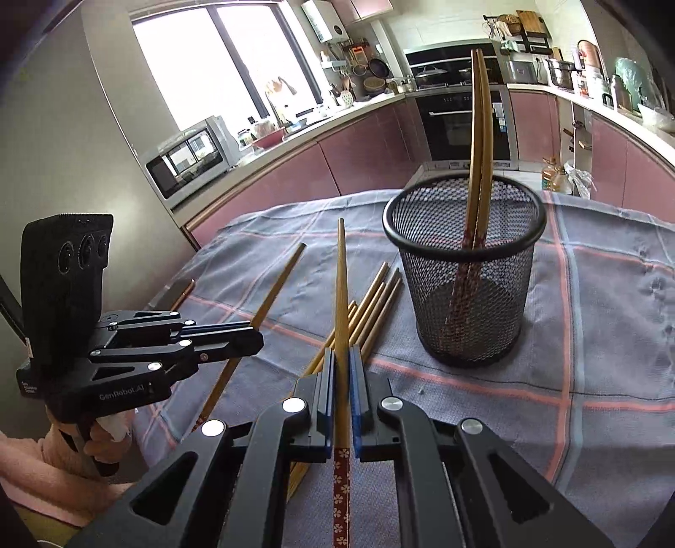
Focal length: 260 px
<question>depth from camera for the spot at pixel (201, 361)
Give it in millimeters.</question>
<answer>About 129 millimeters</answer>
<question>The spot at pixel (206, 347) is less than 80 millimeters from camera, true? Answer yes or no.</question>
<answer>No</answer>
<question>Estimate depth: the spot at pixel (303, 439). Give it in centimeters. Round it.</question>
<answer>About 7 centimeters</answer>
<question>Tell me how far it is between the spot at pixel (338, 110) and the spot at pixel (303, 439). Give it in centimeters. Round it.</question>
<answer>About 227 centimeters</answer>
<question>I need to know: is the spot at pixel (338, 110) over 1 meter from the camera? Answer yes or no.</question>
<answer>Yes</answer>
